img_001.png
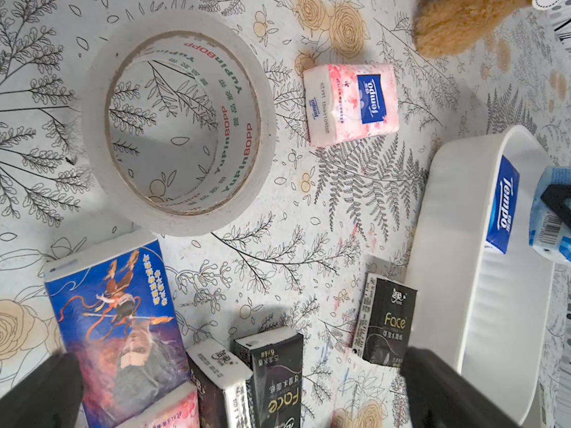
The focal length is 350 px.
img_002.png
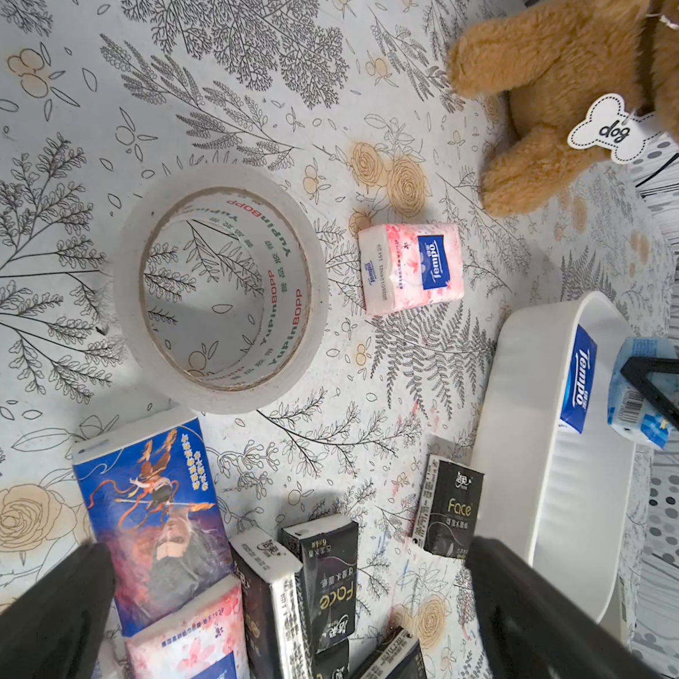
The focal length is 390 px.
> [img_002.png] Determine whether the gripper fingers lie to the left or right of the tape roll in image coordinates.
right
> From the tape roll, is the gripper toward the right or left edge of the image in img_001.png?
right
